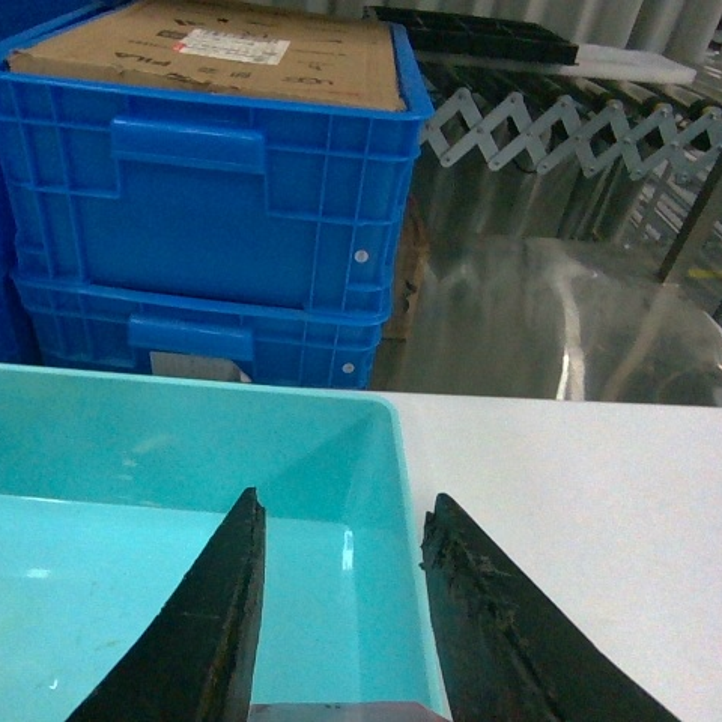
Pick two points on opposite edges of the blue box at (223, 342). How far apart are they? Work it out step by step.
Physical size ≈ 29.8 cm
Edges: (31, 319), (373, 360)
Size in pixels = √((373 − 31)² + (360 − 319)²) = 344 px
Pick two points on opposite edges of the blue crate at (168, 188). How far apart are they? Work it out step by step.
Physical size ≈ 29.8 cm
Edges: (13, 199), (410, 171)
Size in pixels = √((410 − 13)² + (199 − 171)²) = 398 px
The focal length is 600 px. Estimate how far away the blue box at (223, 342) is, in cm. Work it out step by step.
Distance = focal length × physical size / size in pixels = 600 × 29.8 / 344 = 52.0 cm
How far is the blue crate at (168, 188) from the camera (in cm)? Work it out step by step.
Distance = focal length × physical size / size in pixels = 600 × 29.8 / 398 = 44.9 cm
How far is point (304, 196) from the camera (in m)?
0.43
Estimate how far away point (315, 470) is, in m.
0.36
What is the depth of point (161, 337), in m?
0.50
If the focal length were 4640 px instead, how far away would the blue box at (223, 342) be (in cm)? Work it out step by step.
Distance = focal length × physical size / size in pixels = 4640 × 29.8 / 344 = 402.0 cm
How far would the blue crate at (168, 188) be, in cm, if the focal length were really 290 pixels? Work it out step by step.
Distance = focal length × physical size / size in pixels = 290 × 29.8 / 398 = 21.7 cm
